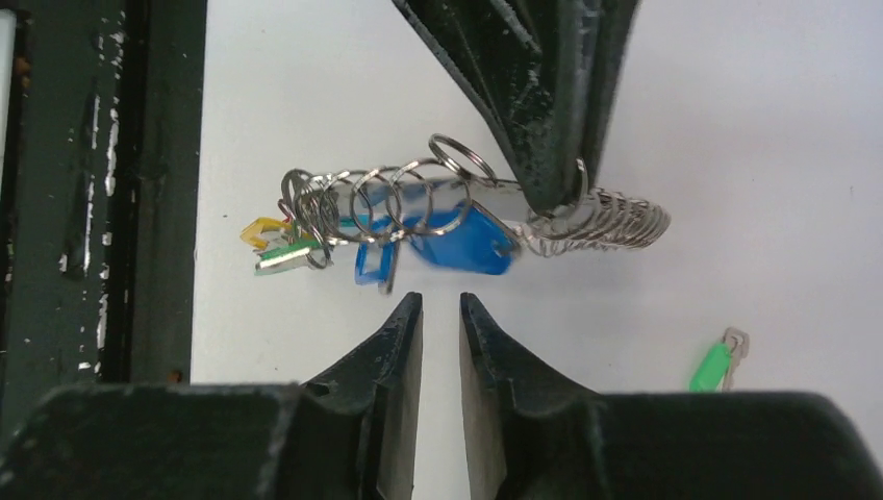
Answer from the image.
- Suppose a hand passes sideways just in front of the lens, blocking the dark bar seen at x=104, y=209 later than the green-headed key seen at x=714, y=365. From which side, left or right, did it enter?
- right
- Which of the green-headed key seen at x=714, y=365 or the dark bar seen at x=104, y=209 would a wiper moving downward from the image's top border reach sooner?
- the dark bar
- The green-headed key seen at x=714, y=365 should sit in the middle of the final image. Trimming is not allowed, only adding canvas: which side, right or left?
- right
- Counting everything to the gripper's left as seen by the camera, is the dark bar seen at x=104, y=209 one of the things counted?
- yes
